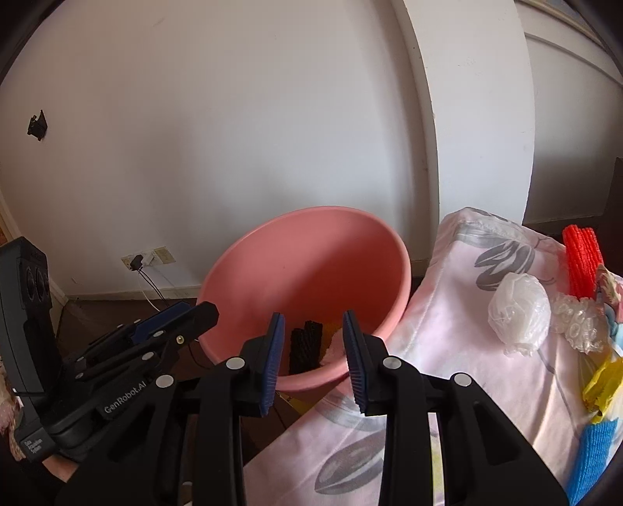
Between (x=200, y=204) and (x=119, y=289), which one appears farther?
(x=119, y=289)

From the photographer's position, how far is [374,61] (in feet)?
1.261

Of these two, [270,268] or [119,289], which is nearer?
[270,268]

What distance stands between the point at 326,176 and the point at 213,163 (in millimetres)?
326

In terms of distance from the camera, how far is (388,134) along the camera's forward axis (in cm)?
50.3

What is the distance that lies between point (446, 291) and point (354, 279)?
0.537 feet

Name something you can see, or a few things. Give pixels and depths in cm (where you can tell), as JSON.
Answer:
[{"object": "orange-red foam net", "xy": [581, 260]}, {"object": "yellow wrapper", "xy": [602, 380]}, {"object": "flowered cloth", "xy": [448, 311], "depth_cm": 18.1}, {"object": "blue net", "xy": [592, 452]}, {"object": "crumpled clear bag", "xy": [520, 314]}, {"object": "black foam net", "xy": [305, 344]}]

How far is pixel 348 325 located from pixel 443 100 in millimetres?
461

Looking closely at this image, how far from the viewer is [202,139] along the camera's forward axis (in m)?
0.560

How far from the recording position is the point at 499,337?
13.7cm

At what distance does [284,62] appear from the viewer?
0.410 meters

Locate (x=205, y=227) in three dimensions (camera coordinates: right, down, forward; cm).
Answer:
(-37.9, -10.2, 78.1)

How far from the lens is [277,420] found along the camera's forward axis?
1.983 feet

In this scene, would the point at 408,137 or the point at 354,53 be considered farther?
the point at 408,137

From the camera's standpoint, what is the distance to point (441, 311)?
0.595 feet

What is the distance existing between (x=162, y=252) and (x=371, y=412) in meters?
1.077

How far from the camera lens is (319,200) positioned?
66.0 cm

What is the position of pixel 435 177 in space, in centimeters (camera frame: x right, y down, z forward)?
(27.9, -18.2, 47.8)
